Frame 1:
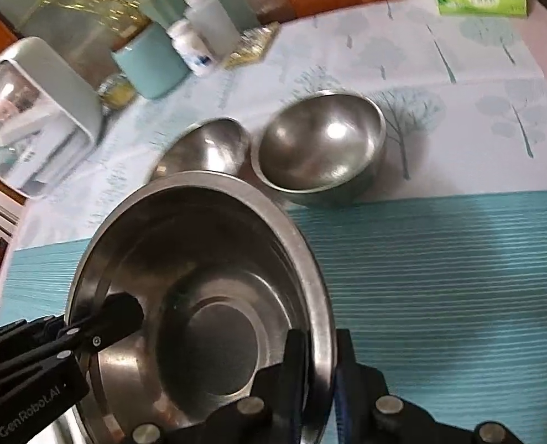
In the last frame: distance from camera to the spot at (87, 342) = 13.8 cm
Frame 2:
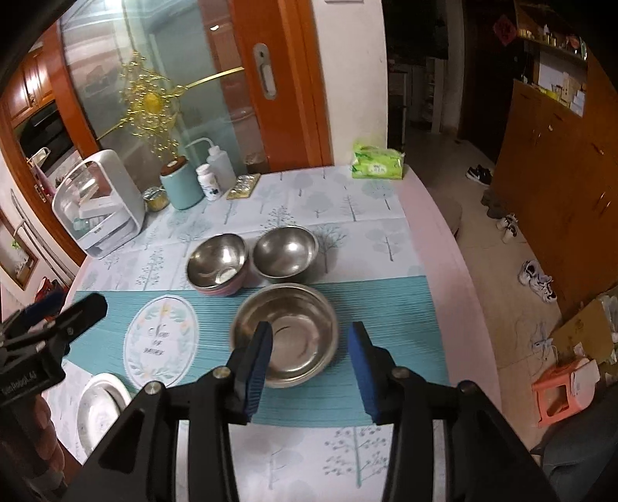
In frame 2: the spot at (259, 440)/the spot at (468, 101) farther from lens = The spot at (468, 101)
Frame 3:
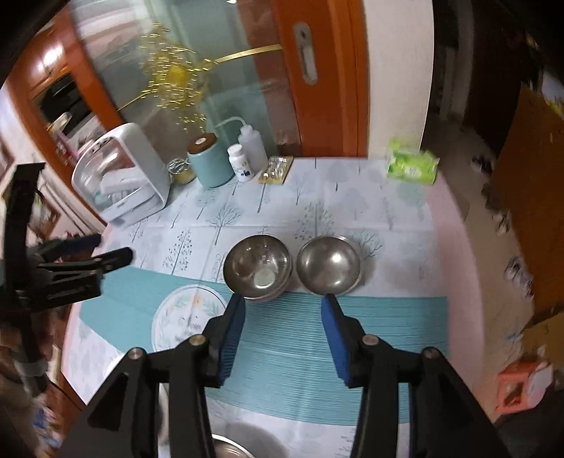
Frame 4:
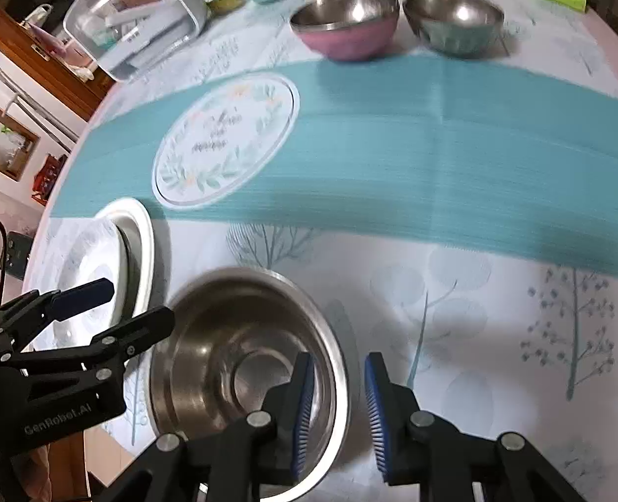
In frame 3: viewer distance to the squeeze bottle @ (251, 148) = 52.7 cm
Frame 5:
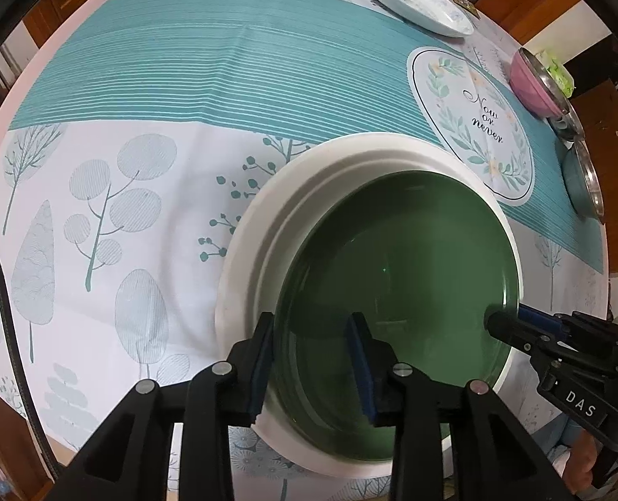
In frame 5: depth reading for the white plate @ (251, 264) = 11.8 cm
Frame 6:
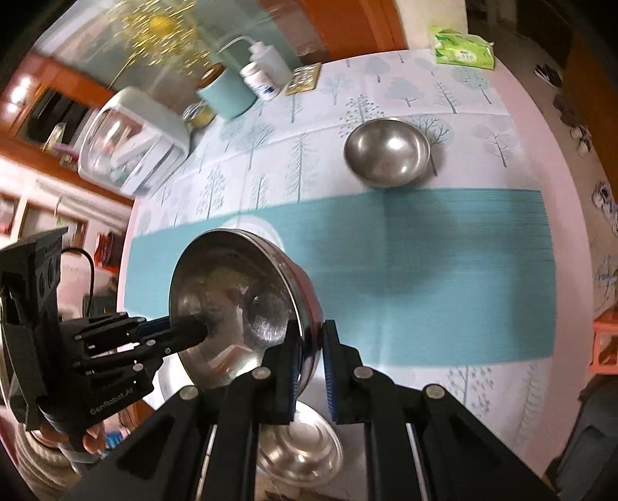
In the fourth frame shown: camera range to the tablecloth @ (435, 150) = 22.1 cm
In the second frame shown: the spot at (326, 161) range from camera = 62.2 cm
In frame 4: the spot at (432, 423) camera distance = 6.7 cm
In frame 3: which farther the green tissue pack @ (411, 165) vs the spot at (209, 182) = The spot at (209, 182)
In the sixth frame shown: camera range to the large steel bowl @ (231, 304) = 16.4 cm
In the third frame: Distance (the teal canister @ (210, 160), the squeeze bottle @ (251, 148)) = 11.5 cm
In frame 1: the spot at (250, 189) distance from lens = 12.7 cm
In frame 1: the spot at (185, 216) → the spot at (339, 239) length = 15.2 cm
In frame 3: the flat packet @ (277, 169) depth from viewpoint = 56.4 cm
